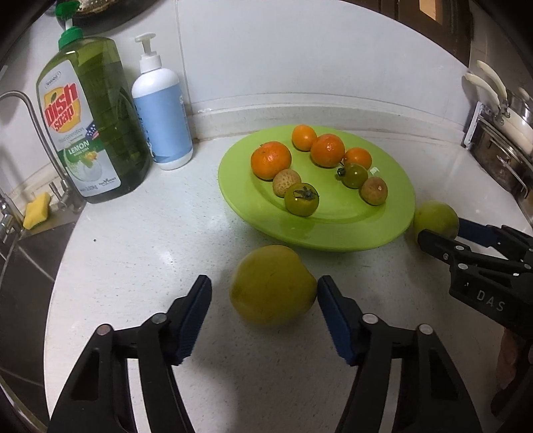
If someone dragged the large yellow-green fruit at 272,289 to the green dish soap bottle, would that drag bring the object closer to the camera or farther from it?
farther
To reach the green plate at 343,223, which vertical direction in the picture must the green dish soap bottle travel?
down
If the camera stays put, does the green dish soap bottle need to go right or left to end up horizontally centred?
right
